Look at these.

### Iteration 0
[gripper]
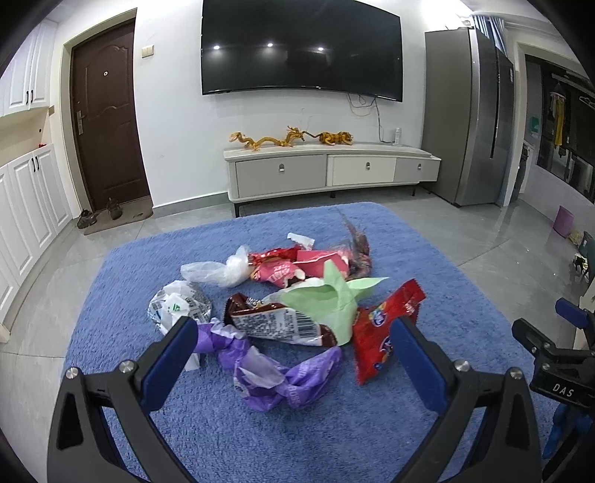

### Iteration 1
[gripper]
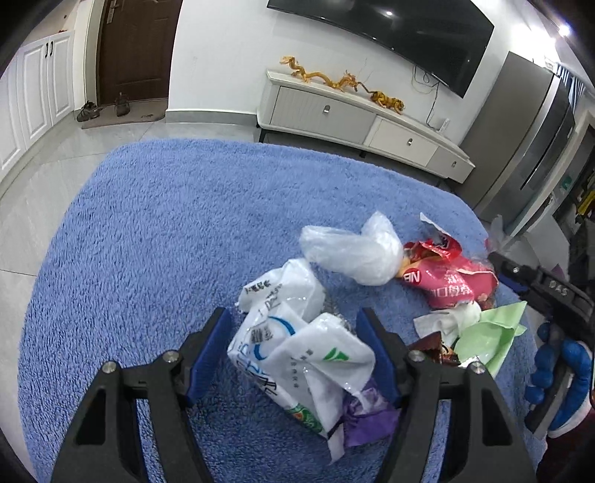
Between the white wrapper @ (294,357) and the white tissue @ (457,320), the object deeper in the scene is the white tissue.
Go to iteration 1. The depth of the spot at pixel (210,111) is one hundred fifteen centimetres.
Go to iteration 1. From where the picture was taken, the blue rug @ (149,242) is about thirteen centimetres away.
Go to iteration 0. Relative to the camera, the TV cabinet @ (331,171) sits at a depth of one hundred forty-two centimetres.
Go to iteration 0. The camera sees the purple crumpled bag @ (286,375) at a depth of fifteen centimetres.
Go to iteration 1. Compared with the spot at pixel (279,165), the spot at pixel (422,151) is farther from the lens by one hundred eight centimetres.
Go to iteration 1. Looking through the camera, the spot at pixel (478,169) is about one hundred forty-one centimetres away.
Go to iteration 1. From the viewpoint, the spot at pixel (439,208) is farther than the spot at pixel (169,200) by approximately twelve centimetres.
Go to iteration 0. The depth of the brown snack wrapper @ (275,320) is nineteen centimetres.
